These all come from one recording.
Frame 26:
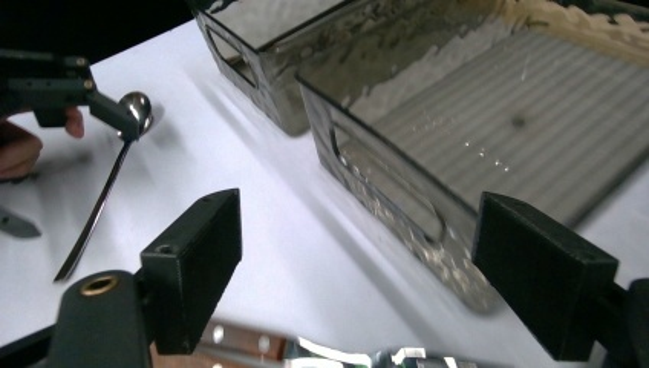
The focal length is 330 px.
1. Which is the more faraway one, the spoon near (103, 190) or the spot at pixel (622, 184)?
spoon near (103, 190)
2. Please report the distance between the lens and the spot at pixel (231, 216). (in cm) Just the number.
9.1
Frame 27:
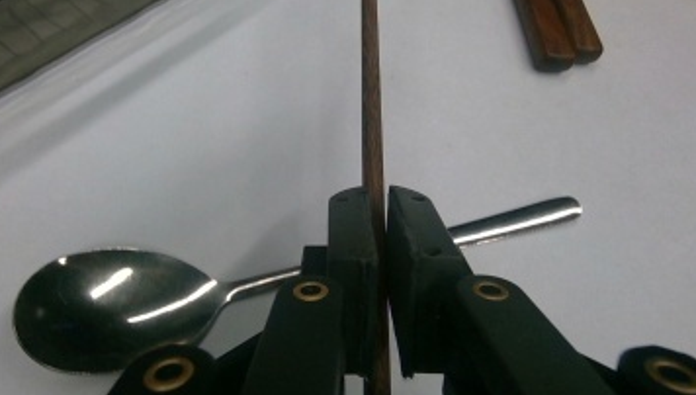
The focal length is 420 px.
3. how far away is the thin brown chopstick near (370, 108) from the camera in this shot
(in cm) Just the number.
10.8
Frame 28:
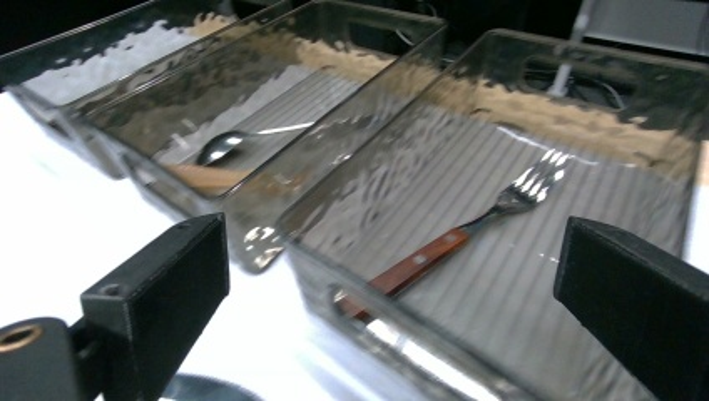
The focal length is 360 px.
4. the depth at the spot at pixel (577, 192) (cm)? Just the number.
26.7
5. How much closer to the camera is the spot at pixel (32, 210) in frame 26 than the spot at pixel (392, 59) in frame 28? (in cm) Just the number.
10.6
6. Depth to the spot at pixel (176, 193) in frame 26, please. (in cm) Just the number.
25.4
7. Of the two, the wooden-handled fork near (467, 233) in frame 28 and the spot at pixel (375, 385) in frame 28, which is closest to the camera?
spot at pixel (375, 385) in frame 28
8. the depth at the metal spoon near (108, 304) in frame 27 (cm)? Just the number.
10.9
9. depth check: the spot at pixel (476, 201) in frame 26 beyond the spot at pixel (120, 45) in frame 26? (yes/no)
no
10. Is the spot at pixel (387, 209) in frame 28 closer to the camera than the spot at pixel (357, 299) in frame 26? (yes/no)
no
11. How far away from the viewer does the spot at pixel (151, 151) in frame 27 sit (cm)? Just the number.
15.0
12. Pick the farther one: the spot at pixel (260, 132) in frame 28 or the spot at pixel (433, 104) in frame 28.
spot at pixel (260, 132) in frame 28
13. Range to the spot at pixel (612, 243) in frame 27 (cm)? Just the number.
16.0
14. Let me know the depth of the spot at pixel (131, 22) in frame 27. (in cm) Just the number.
17.5
